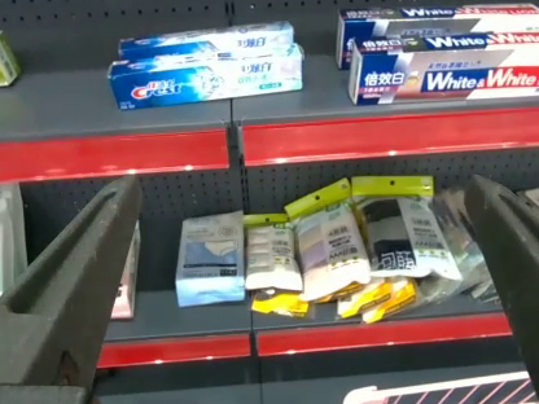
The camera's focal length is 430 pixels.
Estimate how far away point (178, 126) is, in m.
0.423
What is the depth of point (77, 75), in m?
0.515
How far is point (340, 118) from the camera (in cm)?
42.9
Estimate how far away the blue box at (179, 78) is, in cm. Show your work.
Actual size ≈ 19.4 cm
Edge pixels: (111, 86), (300, 65)
Size in the image = √((300 - 111)² + (86 - 65)²) = 190 px
Depth = focal length · actual size / size in the image = 430 · 19.4 / 190 = 43.9 cm
